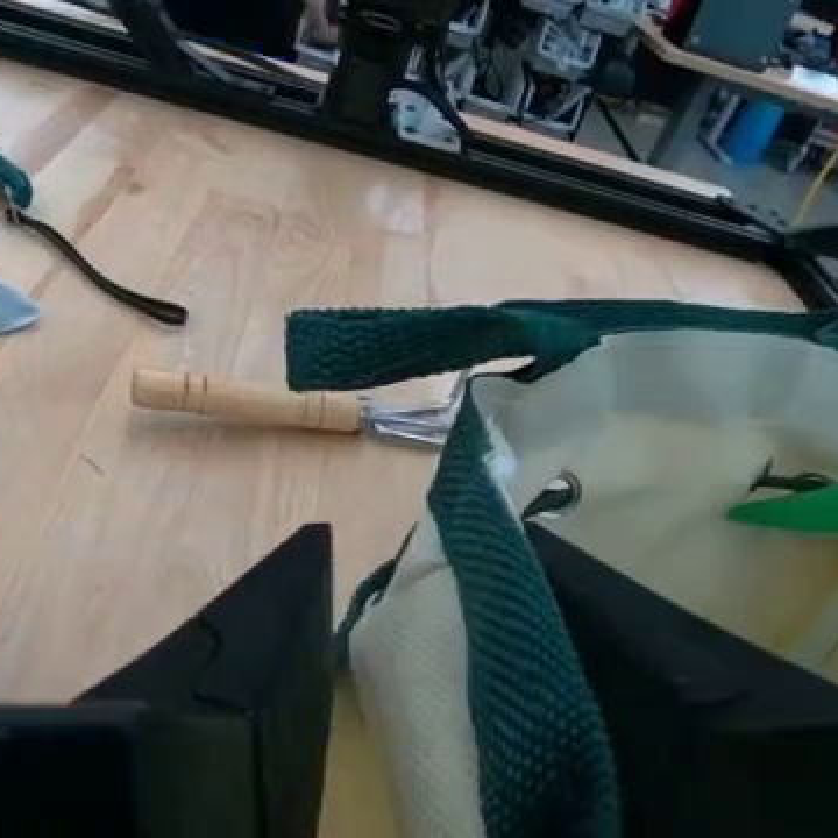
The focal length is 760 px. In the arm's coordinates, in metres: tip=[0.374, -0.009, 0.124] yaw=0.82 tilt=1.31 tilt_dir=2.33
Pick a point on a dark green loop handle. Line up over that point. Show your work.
Dark green loop handle: at (354, 348)
Going straight down, the gripper lands at: (416, 553)
Offset right in the image ≈ -0.013 m
Offset up in the image ≈ 0.022 m
Image right, in the arm's axes = (cos(yaw), sin(yaw)) = (cos(0.82), sin(0.82)) = (0.682, 0.731)
Image up, in the arm's axes = (-sin(yaw), cos(yaw)) = (-0.731, 0.682)
Move = offset right * image right + offset up * image up = -0.013 * (0.682, 0.731) + 0.022 * (-0.731, 0.682) = (-0.025, 0.006) m
Goal = tip + move = (0.374, -0.009) + (-0.025, 0.006) = (0.349, -0.003) m
Distance to move = sqrt((-0.025)^2 + 0.006^2) = 0.026 m
Already lined up (within 0.02 m)? 0.026 >= 0.02, so no
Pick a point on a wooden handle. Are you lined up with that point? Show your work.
Wooden handle: at (164, 392)
Going straight down, the gripper lands at: (416, 553)
Offset right in the image ≈ -0.059 m
Offset up in the image ≈ 0.168 m
Image right, in the arm's axes = (cos(yaw), sin(yaw)) = (cos(0.82), sin(0.82)) = (0.682, 0.731)
Image up, in the arm's axes = (-sin(yaw), cos(yaw)) = (-0.731, 0.682)
Move = offset right * image right + offset up * image up = -0.059 * (0.682, 0.731) + 0.168 * (-0.731, 0.682) = (-0.163, 0.071) m
Goal = tip + move = (0.374, -0.009) + (-0.163, 0.071) = (0.211, 0.062) m
Distance to move = sqrt((-0.163)^2 + 0.071^2) = 0.178 m
Lined up (within 0.02 m)? 0.178 >= 0.02, so no
